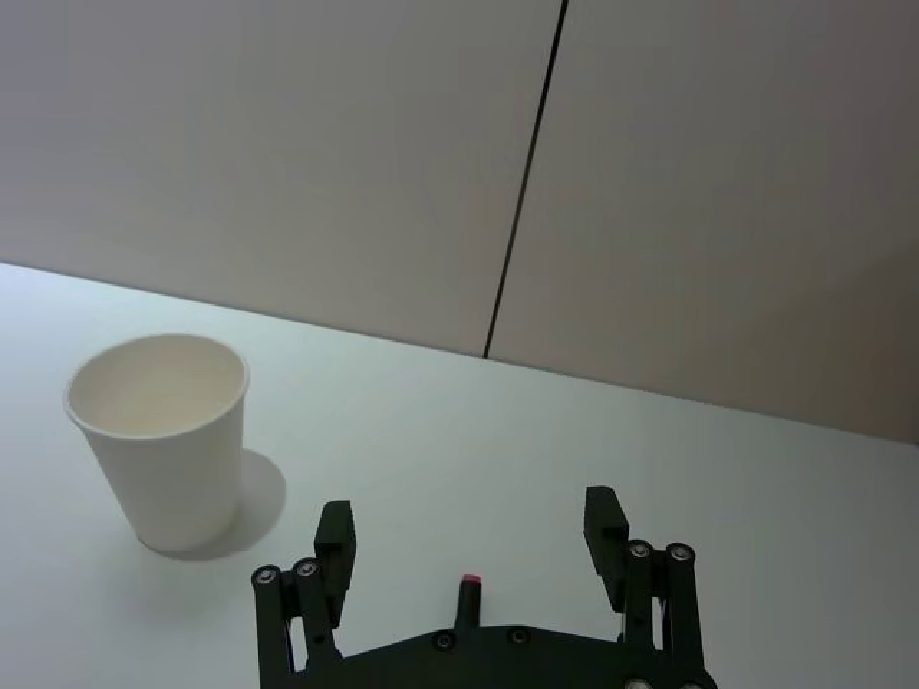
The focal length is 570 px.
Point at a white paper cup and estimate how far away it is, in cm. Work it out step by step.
Location: (154, 402)
Opposite edges: (130, 342), (232, 521)
Span in pixels = √((232 − 130)² + (521 − 342)²) = 206 px
Real span ≈ 13.0 cm
Depth = focal length × real span / span in pixels = 570 × 13.0 / 206 = 36.0 cm
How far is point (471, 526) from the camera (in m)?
0.406
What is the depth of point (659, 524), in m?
0.434
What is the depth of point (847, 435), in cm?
55.3
